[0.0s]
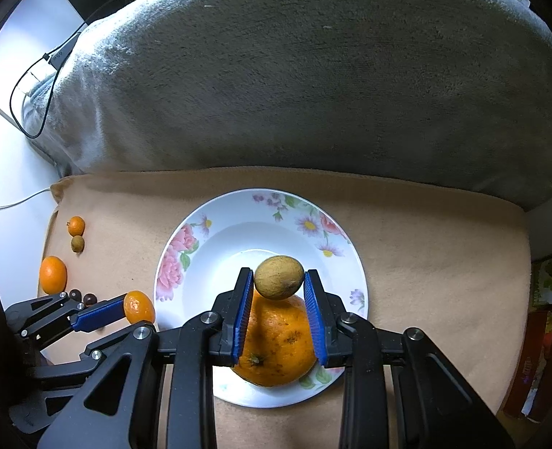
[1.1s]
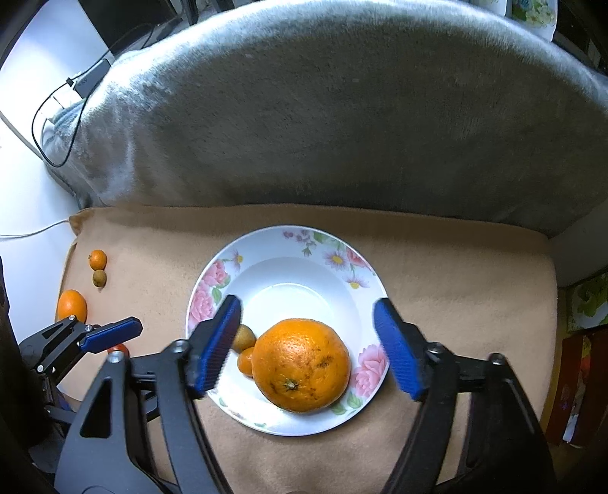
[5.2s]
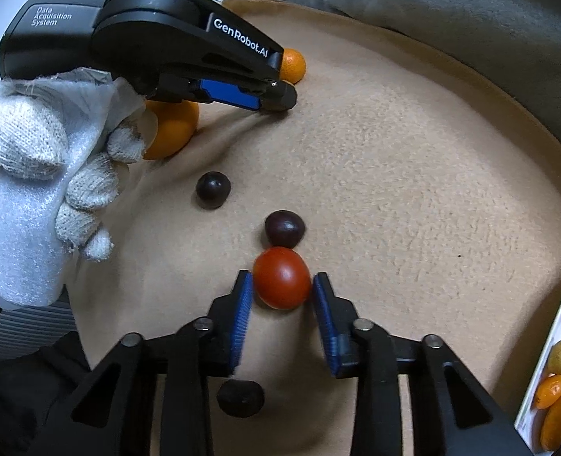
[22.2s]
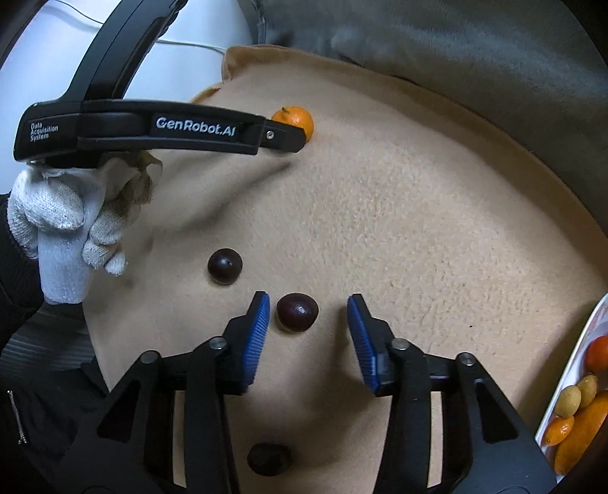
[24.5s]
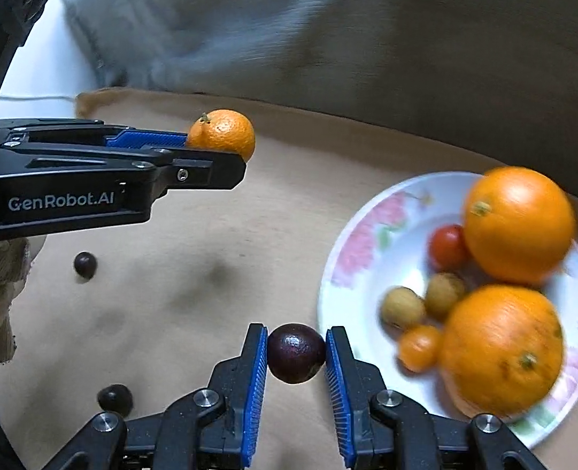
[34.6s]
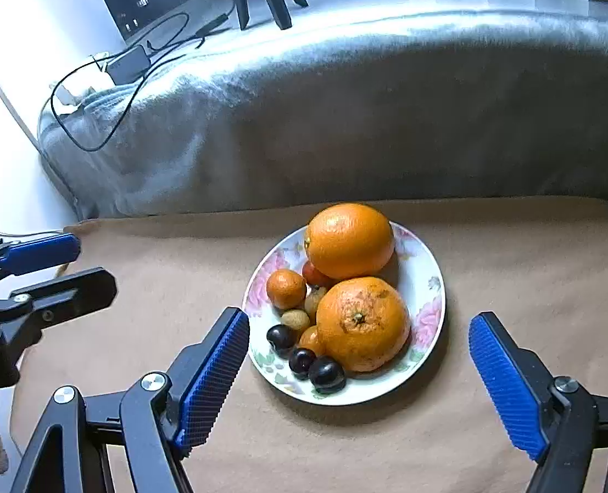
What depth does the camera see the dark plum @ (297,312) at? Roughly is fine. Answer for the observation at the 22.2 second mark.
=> The depth is 124 millimeters.
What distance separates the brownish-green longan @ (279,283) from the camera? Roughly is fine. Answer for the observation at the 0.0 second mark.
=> It's about 113 millimeters away.
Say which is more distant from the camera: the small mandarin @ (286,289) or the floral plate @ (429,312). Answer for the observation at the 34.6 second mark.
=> the small mandarin
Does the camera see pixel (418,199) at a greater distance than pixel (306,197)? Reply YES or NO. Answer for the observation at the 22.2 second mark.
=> NO
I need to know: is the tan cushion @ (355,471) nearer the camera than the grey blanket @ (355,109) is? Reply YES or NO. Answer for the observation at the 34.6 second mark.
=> YES
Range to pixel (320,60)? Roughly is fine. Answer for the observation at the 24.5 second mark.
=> Roughly 205 millimeters.
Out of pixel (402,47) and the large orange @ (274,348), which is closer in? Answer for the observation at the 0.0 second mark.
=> Pixel (402,47) is the nearer one.
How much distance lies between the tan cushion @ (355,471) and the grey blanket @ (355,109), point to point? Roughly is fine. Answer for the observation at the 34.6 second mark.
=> ~288 millimeters
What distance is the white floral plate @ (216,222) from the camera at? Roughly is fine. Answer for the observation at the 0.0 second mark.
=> About 189 millimeters.
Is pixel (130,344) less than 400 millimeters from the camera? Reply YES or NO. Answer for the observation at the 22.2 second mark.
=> YES
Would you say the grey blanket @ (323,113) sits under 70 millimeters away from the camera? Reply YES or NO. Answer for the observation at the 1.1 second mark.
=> NO
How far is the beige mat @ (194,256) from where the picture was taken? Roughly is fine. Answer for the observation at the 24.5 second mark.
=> The beige mat @ (194,256) sits about 252 millimeters away.
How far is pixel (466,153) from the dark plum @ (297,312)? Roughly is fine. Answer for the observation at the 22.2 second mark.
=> Roughly 167 millimeters.
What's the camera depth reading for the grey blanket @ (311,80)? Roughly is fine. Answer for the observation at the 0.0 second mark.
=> Close to 101 millimeters.
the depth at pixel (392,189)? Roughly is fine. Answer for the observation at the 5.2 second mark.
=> The depth is 133 millimeters.
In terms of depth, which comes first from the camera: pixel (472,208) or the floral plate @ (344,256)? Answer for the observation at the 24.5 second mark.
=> Pretty sure it's pixel (472,208).
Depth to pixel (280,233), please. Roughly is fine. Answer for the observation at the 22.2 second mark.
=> The depth is 161 millimeters.
